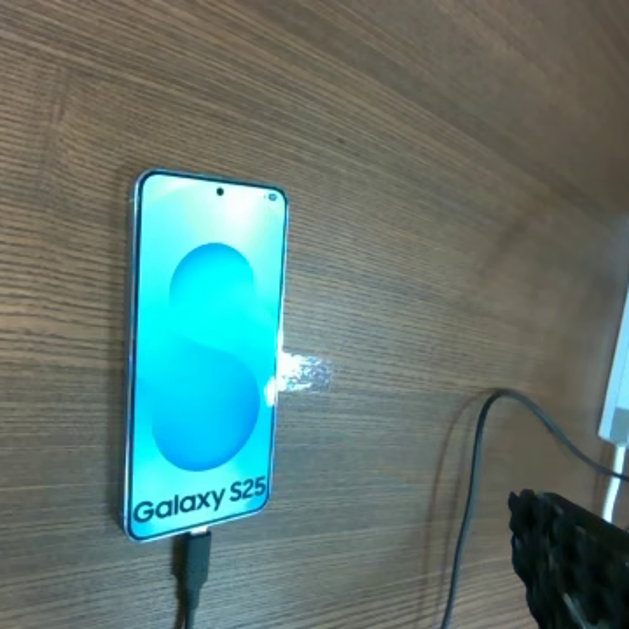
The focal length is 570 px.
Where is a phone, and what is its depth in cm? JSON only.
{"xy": [207, 219], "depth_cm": 22.4}
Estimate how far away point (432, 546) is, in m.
0.361
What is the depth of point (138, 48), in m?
0.207
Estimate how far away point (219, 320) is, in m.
0.232
